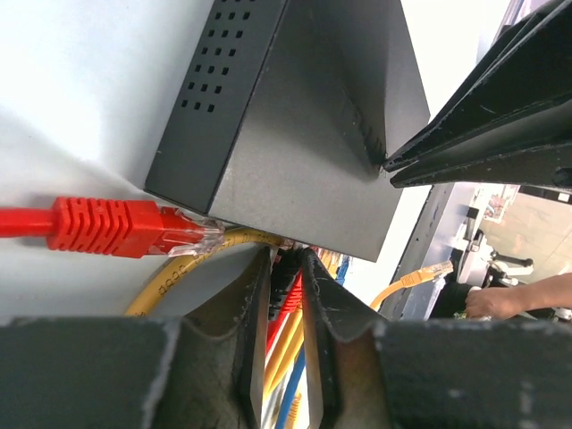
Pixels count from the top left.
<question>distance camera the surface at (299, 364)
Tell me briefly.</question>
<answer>Maybe 22.6 centimeters.</answer>
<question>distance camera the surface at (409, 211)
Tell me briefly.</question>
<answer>Maybe 37.4 centimeters.</answer>
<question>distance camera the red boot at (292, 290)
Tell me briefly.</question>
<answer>Maybe 15.7 centimeters.</answer>
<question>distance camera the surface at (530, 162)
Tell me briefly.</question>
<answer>Maybe 12.0 centimeters.</answer>
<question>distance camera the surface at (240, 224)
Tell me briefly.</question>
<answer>Maybe 10.1 centimeters.</answer>
